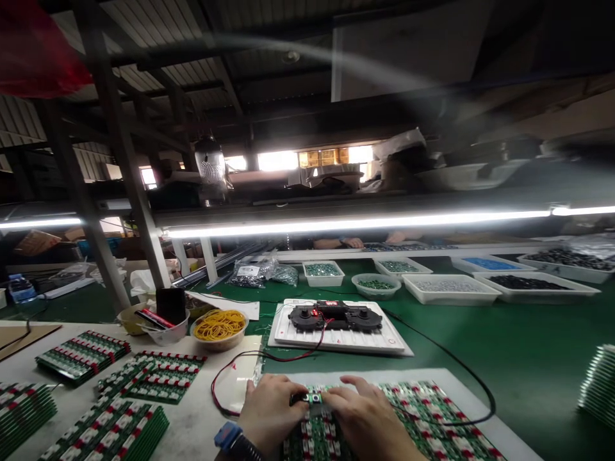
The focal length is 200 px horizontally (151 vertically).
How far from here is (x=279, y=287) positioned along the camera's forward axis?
0.808m

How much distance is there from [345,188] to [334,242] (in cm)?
82.6

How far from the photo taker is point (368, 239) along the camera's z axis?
51.89 inches

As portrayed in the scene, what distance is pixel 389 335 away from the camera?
1.680ft

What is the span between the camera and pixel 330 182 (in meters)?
0.521

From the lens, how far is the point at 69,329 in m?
0.453

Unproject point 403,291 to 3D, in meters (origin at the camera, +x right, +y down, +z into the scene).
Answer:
(0.311, 0.274, 0.752)

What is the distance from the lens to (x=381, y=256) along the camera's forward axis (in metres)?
1.038

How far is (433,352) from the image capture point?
19.24 inches

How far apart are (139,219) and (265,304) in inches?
20.21

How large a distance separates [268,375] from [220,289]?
1.729ft

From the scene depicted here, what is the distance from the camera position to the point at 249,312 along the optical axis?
59.1 cm

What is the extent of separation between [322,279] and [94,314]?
85.1 cm

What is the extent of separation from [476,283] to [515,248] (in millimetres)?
467

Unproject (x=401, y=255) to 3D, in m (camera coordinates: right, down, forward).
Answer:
(0.420, 0.154, 1.046)

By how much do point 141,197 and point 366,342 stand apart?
2.294 ft

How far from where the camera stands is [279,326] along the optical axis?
1.715ft

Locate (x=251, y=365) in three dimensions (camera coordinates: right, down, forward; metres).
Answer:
(-0.117, 0.380, 0.400)
